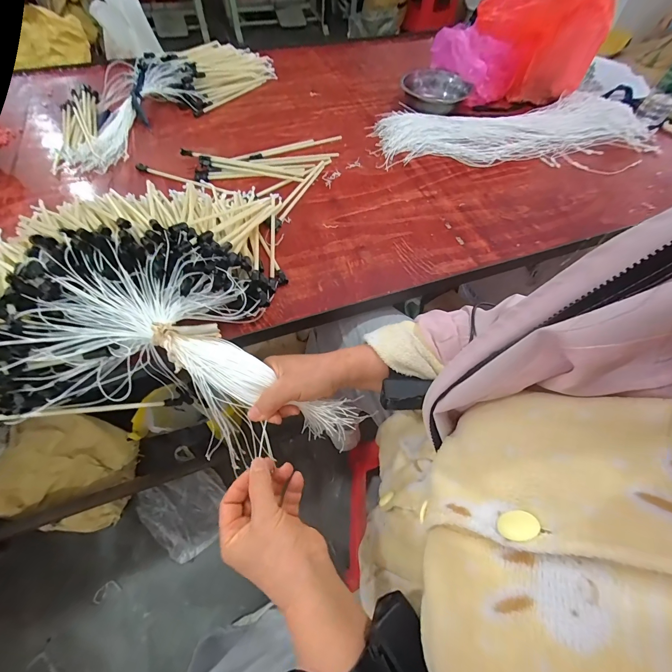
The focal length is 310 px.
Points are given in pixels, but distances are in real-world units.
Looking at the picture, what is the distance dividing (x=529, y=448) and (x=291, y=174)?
0.57 metres

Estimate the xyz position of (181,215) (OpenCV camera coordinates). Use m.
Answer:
(-0.234, -0.183, 0.469)

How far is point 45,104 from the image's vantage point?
0.70m

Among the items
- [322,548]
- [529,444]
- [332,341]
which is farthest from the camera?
[332,341]

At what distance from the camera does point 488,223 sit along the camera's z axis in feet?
1.76

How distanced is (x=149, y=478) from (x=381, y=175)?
897 millimetres

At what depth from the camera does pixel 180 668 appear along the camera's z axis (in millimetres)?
690

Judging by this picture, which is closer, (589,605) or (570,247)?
(589,605)

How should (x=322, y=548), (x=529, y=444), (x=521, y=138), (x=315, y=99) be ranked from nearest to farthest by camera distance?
1. (x=529, y=444)
2. (x=322, y=548)
3. (x=521, y=138)
4. (x=315, y=99)

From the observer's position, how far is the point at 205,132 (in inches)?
25.86

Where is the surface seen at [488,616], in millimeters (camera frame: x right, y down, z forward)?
(80, 147, 163)

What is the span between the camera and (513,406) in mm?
220

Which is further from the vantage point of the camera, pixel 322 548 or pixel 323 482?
pixel 323 482

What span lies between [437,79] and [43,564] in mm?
1525

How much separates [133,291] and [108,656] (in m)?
0.91

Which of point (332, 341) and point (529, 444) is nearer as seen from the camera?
point (529, 444)

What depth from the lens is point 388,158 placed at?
2.024ft

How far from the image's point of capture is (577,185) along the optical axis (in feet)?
1.97

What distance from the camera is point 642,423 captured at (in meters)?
0.16

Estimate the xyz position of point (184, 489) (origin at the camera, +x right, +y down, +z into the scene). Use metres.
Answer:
(-0.426, 0.429, 0.867)

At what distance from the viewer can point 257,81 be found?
2.537 feet

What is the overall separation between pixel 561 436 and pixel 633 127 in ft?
2.97

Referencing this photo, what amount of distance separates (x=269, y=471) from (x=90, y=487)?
0.80 meters
